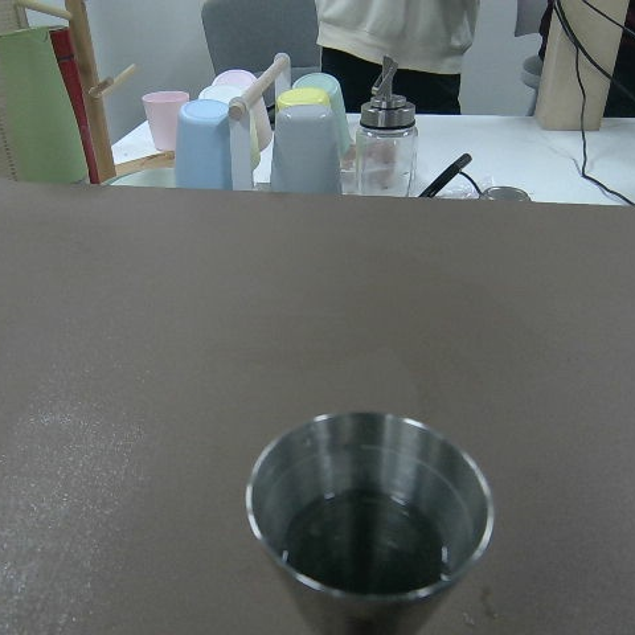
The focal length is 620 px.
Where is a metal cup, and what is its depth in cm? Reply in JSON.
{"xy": [371, 512], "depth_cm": 14.3}
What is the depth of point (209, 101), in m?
0.617
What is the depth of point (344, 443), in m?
0.141
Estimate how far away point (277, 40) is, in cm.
205.4
